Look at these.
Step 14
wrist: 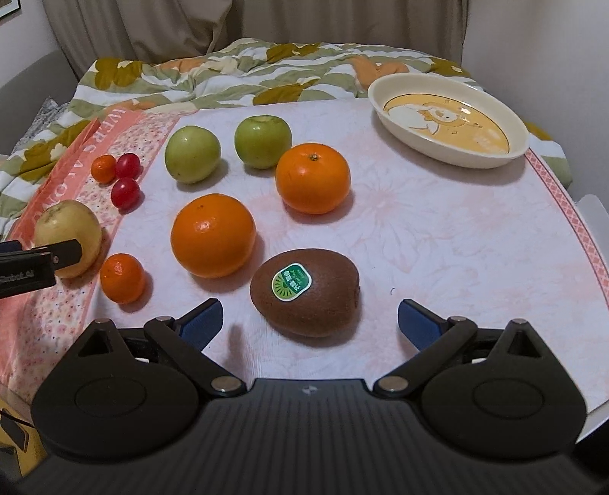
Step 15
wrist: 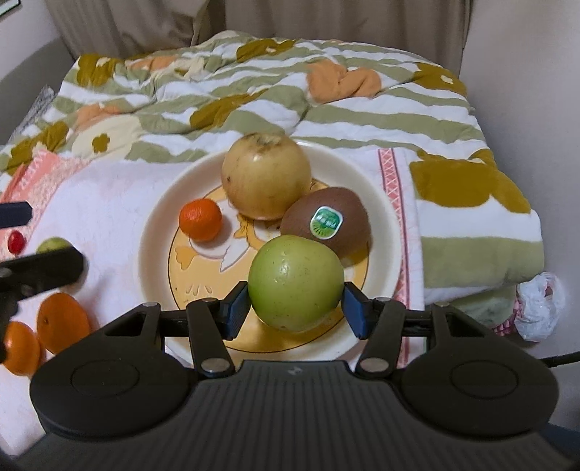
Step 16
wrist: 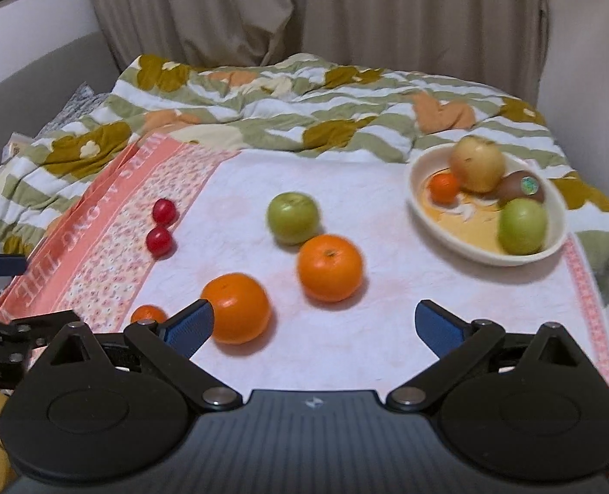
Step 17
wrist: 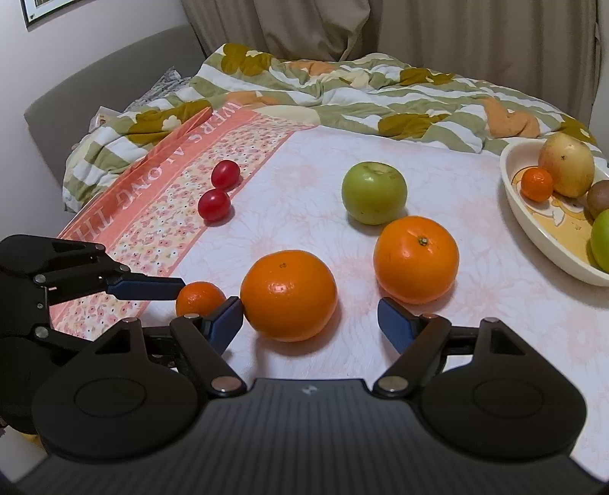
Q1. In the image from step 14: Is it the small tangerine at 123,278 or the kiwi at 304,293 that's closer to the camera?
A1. the kiwi

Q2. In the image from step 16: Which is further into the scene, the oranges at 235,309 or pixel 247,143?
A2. pixel 247,143

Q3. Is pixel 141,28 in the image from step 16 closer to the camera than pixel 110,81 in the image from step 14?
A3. no

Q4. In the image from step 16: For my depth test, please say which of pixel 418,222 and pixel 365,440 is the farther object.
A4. pixel 418,222

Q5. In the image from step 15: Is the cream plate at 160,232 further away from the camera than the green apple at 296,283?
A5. yes

